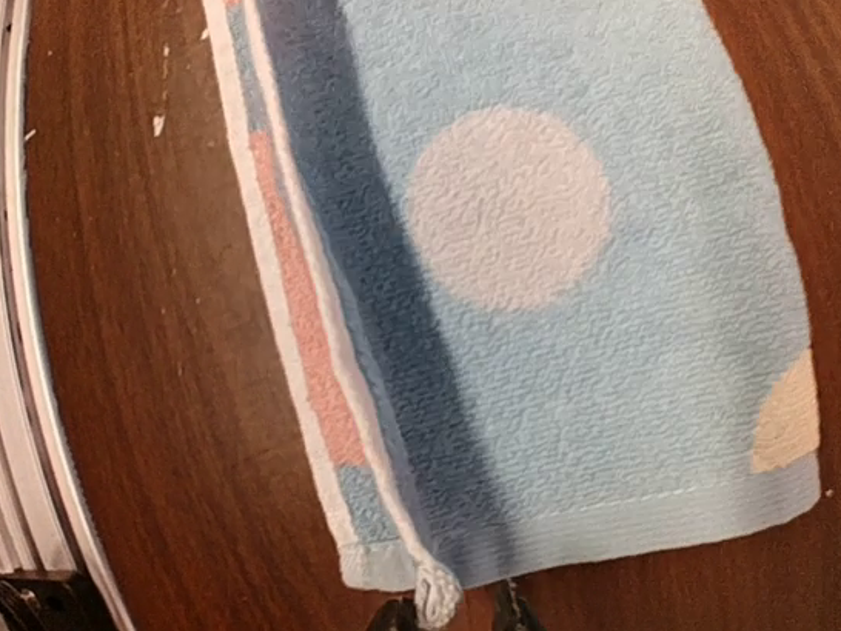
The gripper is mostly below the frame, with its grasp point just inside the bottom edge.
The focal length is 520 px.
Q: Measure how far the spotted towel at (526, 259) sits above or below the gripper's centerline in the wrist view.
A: 58 mm up
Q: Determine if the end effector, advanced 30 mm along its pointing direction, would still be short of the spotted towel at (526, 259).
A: yes
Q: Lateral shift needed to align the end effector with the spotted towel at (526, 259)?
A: 16 mm to the right
